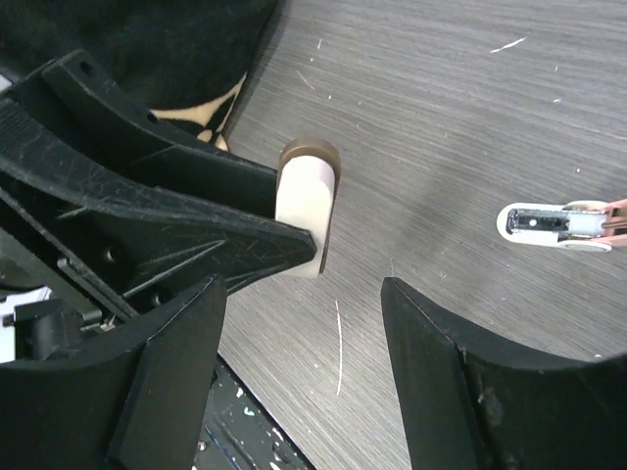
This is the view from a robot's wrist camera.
| estimated depth of the spot at <194, 22> | 0.362 metres |
| the spot at <559, 261> → the spot at <488, 223> length | 0.052 metres |
| the spot at <615, 268> or the spot at <126, 61> in front | the spot at <615, 268> |
| the spot at <194, 22> distance from the spot at <563, 67> | 0.316 metres |
